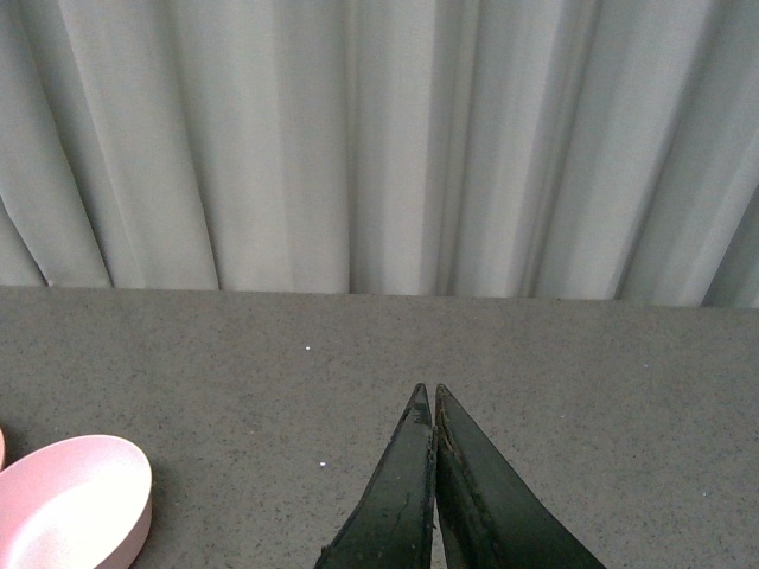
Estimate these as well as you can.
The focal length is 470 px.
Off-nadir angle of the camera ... 58°
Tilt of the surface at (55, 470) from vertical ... 24°
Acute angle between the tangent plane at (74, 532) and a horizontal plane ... 6°
